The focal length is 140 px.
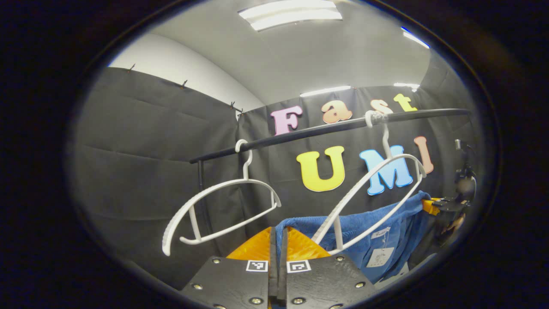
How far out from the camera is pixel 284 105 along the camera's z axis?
1285mm

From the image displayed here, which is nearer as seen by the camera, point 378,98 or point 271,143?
point 271,143

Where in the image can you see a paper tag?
(380, 256)

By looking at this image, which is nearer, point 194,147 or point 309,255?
point 309,255

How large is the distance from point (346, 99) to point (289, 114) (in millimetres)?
570

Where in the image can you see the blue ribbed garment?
(361, 224)

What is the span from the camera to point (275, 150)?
1128mm

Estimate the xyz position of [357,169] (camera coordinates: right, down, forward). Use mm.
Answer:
(559, 100, 800)

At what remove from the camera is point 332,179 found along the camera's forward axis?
856 millimetres

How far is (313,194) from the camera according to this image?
34.27 inches

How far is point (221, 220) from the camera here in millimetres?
896

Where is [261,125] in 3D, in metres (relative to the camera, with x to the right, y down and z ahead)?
(-0.121, -0.347, 1.296)

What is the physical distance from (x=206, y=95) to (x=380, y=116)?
1438 mm

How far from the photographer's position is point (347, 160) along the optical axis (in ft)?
2.791

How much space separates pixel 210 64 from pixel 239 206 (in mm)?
2401

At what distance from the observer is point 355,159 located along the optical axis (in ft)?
2.716

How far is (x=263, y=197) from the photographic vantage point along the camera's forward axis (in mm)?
1005

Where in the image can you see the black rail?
(326, 128)

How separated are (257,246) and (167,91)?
1.284 m

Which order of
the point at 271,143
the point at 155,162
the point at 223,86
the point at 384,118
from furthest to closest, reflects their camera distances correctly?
1. the point at 223,86
2. the point at 155,162
3. the point at 271,143
4. the point at 384,118
